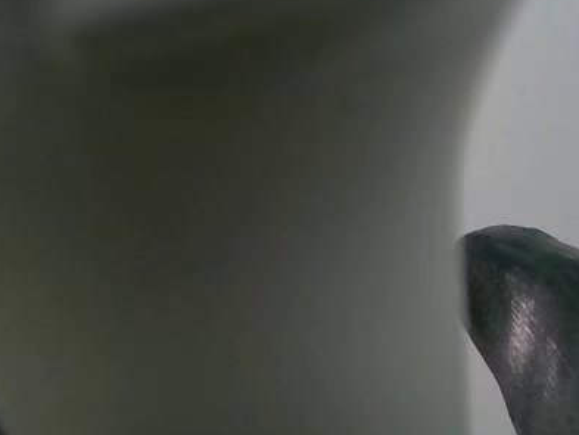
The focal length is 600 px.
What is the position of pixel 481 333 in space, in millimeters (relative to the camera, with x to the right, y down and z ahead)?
(27, 16, 87)

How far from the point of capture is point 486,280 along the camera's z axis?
79 mm

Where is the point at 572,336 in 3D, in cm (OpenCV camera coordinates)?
(3.6, 1.5, 8.1)

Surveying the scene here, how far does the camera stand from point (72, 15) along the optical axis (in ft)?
0.296

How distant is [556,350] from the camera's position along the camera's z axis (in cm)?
9.2

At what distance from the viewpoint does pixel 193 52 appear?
0.092 meters

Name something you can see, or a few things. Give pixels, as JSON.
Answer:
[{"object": "leg", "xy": [243, 303]}]

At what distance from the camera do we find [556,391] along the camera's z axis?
7.5 centimetres

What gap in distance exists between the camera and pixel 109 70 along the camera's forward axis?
8.2 cm

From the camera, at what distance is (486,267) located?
7.8cm

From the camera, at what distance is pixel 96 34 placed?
8.8 centimetres
